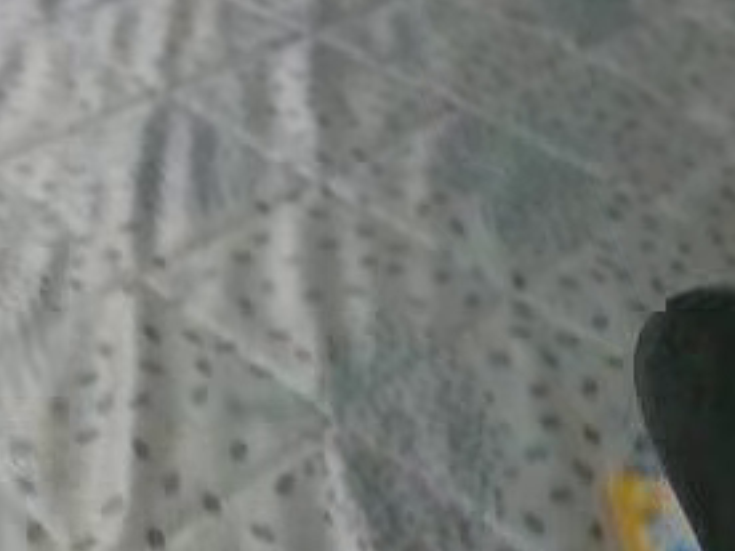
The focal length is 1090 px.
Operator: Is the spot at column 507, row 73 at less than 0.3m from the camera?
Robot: no
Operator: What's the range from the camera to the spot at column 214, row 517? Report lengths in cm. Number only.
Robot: 32.9
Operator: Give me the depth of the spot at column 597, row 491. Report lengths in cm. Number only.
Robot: 35.7
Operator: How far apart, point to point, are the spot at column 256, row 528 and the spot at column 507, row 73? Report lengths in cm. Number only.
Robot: 31.4
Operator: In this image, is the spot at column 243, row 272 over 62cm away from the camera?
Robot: no
